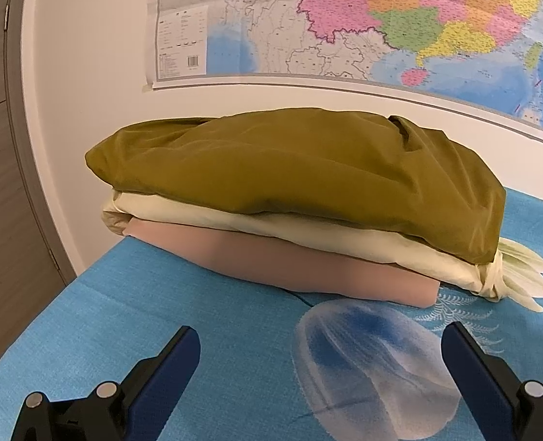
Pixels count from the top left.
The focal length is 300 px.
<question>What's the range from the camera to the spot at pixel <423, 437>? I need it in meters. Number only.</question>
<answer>0.130</answer>
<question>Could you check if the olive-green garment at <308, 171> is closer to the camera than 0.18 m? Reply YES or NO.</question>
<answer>NO</answer>
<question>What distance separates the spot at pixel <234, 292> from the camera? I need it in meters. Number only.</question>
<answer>0.248</answer>
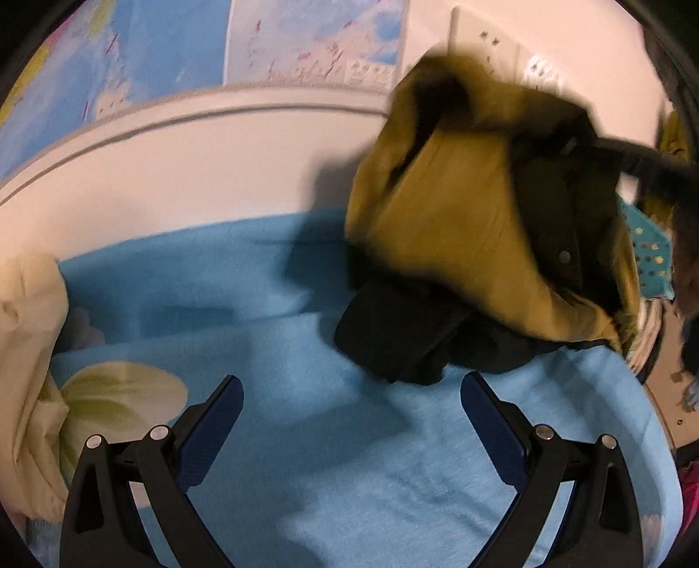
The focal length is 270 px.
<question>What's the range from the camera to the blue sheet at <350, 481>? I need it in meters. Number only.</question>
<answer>0.125</answer>
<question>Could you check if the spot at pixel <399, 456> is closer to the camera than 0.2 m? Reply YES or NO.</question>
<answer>YES</answer>
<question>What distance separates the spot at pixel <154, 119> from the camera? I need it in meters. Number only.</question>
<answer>0.151</answer>
